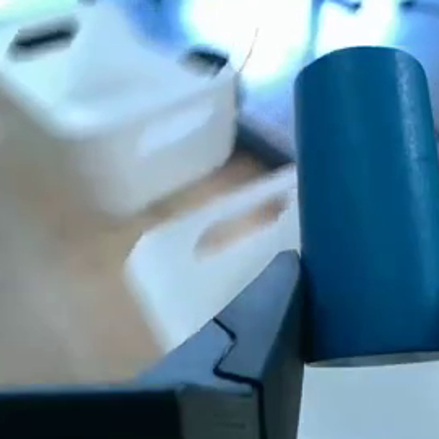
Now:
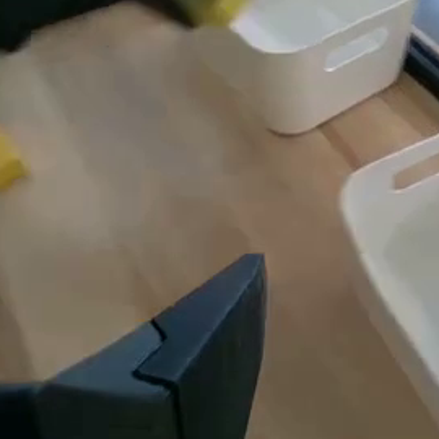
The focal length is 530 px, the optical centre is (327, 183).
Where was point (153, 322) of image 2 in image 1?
on the gripper
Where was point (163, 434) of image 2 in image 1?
on the gripper
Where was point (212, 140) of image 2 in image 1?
[28, 231]
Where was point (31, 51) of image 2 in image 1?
out of view
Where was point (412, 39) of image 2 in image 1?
[242, 121]
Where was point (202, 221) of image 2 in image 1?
[5, 316]
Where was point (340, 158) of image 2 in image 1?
hidden
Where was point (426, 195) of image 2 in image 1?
[242, 257]
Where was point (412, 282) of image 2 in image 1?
hidden
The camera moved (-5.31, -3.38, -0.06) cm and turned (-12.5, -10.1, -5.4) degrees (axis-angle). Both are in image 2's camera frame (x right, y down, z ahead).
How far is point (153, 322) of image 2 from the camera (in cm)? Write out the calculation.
In image 1: it moves with the camera, so can't triangulate
Estimated depth ≈ 7.5 cm
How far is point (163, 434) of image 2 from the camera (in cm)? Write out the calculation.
In image 1: it moves with the camera, so can't triangulate
Estimated depth ≈ 5.7 cm
